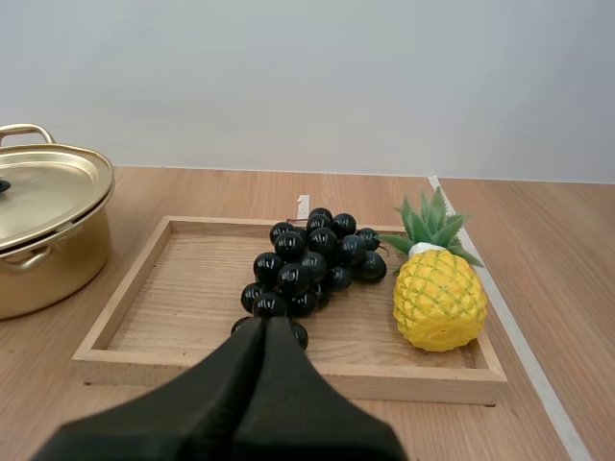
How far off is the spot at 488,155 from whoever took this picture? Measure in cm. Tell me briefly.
About 46.2 centimeters.

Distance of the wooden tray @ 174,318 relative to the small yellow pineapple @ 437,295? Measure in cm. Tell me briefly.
Close to 18.2 centimeters.

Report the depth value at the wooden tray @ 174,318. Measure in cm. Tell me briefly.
Somewhere near 26.9 centimeters.

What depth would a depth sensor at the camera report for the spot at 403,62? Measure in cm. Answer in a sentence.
Its depth is about 40.1 centimeters.

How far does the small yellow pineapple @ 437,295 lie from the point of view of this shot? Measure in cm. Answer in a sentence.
The depth is 22.1 centimeters.

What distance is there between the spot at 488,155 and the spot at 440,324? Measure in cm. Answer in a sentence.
That's roughly 32.0 centimeters.

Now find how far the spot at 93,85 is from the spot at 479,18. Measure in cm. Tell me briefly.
Roughly 42.7 centimeters in a straight line.

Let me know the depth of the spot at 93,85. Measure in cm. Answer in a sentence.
It's roughly 42.3 centimeters from the lens.

